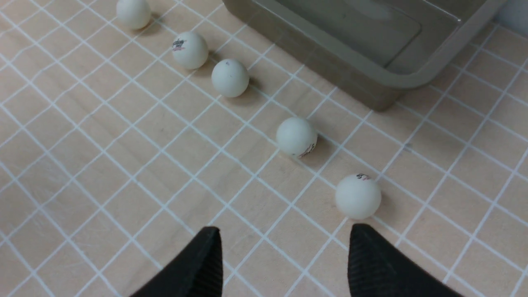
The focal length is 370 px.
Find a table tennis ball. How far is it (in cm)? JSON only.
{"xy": [358, 192], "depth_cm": 31.9}
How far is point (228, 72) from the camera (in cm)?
38.3
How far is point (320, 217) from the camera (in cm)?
35.0
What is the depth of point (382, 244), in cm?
9.9
